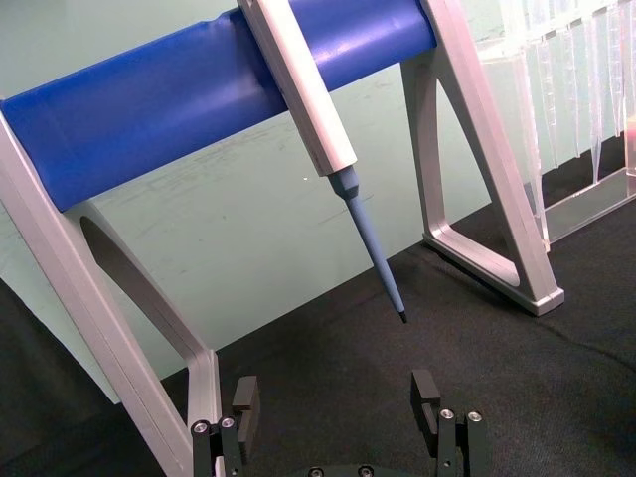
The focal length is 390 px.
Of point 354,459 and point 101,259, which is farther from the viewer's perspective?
point 101,259

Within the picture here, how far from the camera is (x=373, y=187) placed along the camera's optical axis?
0.756m

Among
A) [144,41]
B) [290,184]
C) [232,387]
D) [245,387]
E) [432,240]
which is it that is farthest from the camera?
[290,184]

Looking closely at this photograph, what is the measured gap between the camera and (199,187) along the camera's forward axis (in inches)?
25.67

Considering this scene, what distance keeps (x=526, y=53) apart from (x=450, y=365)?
254 millimetres

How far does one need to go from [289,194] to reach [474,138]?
0.467 m

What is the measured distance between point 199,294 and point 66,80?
1.729 ft

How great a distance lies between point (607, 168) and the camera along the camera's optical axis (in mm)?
425

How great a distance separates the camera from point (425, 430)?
147 mm

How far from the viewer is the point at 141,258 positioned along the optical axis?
0.654 meters

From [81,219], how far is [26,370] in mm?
462

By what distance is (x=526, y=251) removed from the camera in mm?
283

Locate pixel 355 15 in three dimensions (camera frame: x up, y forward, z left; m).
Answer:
(0.138, 0.247, -0.023)

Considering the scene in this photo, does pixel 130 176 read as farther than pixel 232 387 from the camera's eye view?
No

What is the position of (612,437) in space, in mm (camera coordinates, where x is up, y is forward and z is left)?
(-110, 208, -156)

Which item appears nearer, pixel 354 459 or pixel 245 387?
pixel 245 387

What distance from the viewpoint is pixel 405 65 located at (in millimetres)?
320

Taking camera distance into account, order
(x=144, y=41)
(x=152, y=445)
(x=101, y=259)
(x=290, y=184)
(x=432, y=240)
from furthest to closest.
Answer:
(x=290, y=184)
(x=144, y=41)
(x=432, y=240)
(x=101, y=259)
(x=152, y=445)

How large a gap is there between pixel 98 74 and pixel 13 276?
52.6 centimetres

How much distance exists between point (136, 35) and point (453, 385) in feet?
1.983

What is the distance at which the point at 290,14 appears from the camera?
213 millimetres

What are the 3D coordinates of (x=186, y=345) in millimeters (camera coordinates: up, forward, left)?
(-108, 374, 128)

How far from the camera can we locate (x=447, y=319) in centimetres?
32.8
